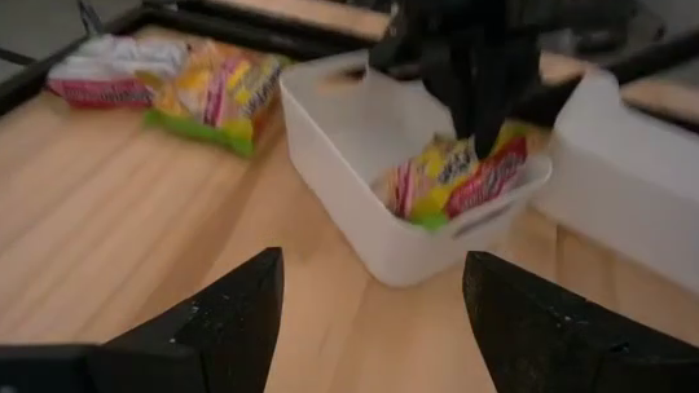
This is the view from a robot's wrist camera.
Any idea how far the spot at (458, 278) is from the packet at (462, 175)? A rough figure will do.
about 8 centimetres
Not the pixel distance, the real one: how far is the spot at (122, 63) from the spot at (140, 345)? A rough figure will do.
about 43 centimetres
Checking: how far is the packet at (462, 175) from my camera right now? A rough figure will do.
about 29 centimetres
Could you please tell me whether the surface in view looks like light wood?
Yes, it does.
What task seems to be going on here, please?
Putting snack packets into a container.
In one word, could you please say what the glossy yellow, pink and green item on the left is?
Packet
Estimate how far from the lens the spot at (458, 278) is. A rough figure will do.
about 32 centimetres
